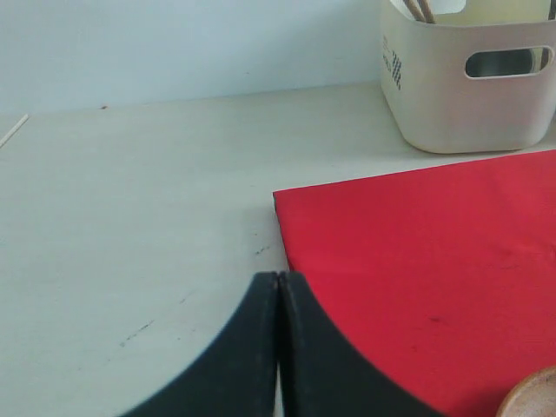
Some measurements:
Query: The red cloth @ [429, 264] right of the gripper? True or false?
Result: True
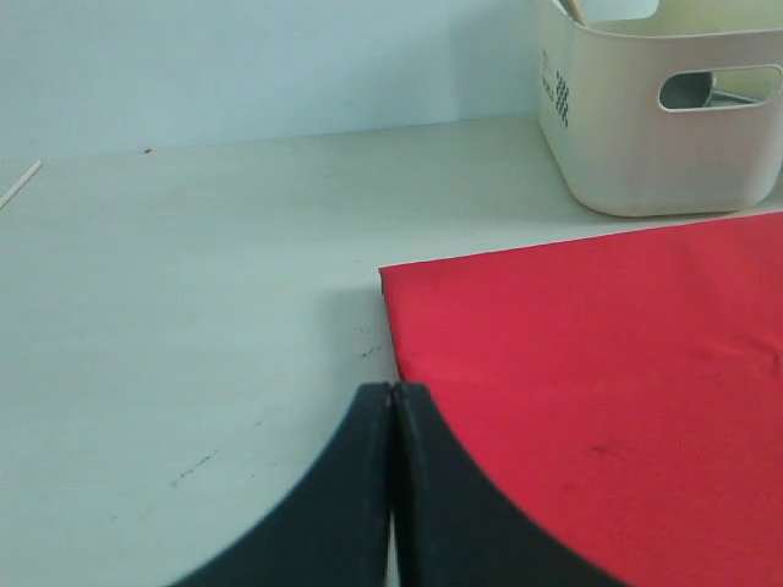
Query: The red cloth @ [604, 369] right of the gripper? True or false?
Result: True
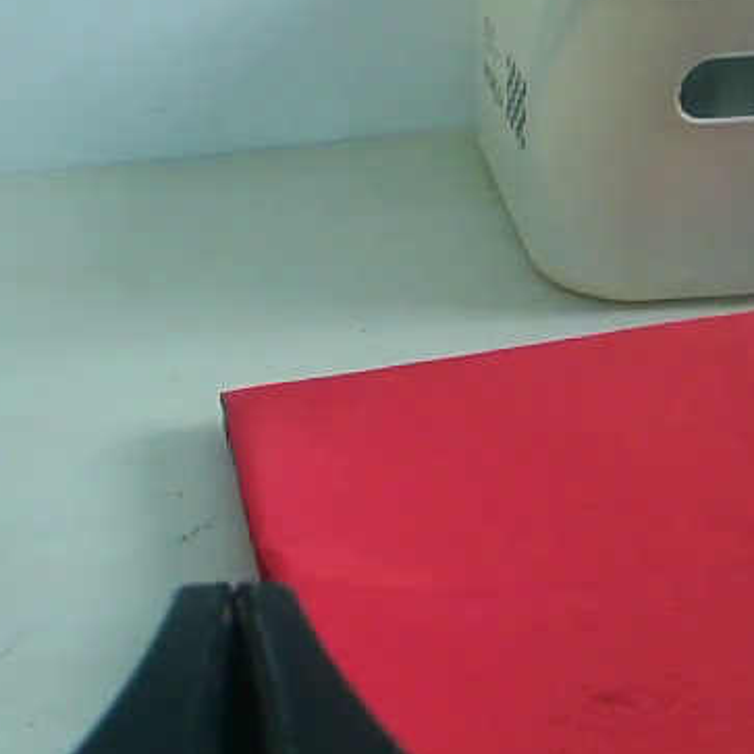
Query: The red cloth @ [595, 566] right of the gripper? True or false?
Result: True
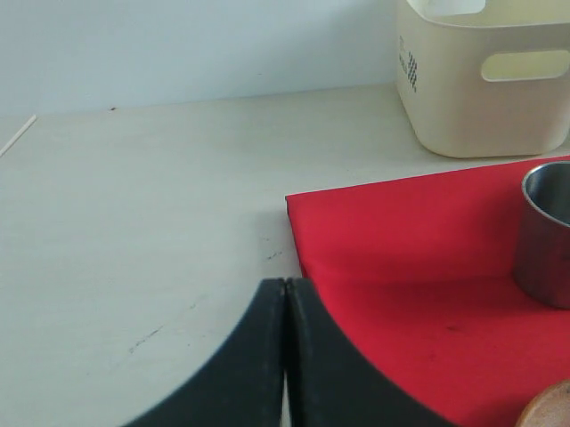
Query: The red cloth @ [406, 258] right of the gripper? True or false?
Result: True
